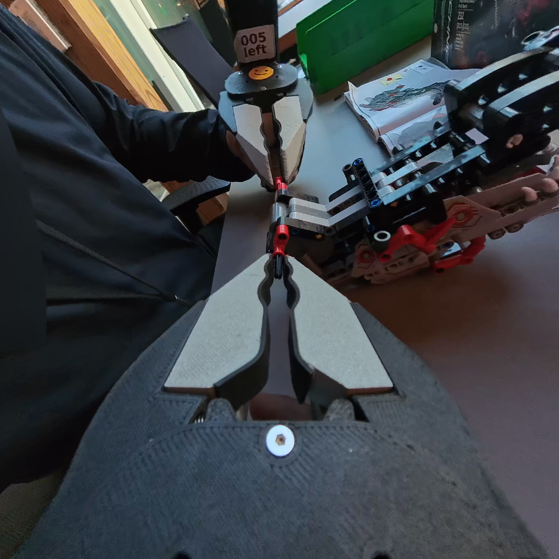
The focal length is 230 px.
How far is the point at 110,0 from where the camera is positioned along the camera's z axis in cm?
310.8

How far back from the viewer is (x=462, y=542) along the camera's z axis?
0.038 metres

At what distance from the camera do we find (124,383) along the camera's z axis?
0.065 metres

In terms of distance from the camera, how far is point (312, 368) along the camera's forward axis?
0.069 metres

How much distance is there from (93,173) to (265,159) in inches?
8.40

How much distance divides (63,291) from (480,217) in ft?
1.015

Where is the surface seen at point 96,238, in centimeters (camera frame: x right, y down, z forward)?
(-19.1, -4.3, 24.5)

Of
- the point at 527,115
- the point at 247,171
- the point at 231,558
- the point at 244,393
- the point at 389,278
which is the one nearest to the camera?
the point at 231,558

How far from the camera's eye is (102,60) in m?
0.759

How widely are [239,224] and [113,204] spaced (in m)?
0.149

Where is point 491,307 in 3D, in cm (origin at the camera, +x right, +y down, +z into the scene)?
(13.0, 1.7, 14.4)

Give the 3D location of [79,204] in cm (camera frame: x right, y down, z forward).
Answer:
(-20.6, -7.7, 24.2)

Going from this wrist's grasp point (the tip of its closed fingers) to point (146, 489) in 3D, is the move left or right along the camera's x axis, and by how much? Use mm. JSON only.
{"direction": "left", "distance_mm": 24}

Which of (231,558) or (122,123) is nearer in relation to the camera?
(231,558)

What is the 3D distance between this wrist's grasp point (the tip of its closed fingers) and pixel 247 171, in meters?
0.253

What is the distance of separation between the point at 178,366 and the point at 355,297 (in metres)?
0.149

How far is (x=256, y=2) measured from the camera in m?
0.198

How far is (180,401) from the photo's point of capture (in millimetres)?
61

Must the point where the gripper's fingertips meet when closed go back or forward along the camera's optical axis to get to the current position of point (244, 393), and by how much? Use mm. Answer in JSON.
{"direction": "back", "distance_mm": 83}

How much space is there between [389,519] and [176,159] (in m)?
0.439

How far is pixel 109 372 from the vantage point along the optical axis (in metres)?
0.225

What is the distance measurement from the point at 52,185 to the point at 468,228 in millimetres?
342

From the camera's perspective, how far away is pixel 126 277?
254 millimetres

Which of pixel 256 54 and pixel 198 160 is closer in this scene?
pixel 256 54

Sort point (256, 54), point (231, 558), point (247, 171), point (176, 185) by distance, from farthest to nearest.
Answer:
1. point (176, 185)
2. point (247, 171)
3. point (256, 54)
4. point (231, 558)

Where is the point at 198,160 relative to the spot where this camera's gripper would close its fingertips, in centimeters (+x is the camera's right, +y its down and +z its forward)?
(-12.4, -16.8, 20.5)

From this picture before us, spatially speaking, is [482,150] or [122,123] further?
[122,123]
